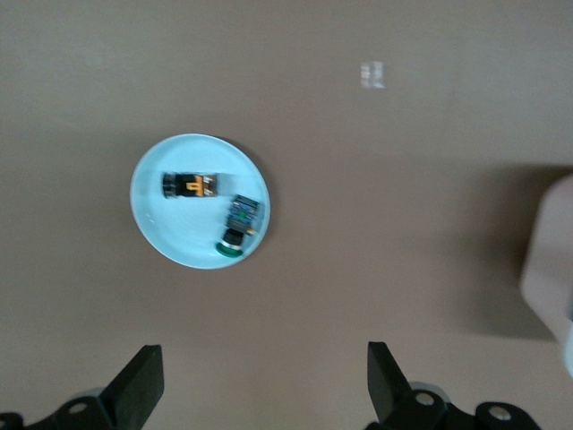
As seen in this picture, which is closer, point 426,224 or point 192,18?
point 192,18

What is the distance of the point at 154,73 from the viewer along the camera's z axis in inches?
16.82

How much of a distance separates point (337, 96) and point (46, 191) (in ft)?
1.382

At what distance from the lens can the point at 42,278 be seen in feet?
1.733

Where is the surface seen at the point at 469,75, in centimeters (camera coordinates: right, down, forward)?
(21.3, -16.9, 40.6)

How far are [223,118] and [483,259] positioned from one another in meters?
0.397

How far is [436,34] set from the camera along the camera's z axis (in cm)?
39.5

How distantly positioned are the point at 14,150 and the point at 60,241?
138mm

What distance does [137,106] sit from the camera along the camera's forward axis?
441mm

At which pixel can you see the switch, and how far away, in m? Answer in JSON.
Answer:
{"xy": [191, 185], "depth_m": 0.429}

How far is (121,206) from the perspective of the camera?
19.09 inches

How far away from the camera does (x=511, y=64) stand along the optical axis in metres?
0.399

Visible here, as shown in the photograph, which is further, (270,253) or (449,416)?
(270,253)

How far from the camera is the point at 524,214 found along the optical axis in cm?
45.2

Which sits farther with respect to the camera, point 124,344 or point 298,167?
point 124,344

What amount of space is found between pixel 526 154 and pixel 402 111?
166 mm

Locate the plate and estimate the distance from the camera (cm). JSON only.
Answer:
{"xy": [170, 238], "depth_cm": 49.1}

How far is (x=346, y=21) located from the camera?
39.7 cm

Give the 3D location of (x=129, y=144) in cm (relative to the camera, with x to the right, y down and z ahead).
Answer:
(-21.2, -9.8, 45.7)
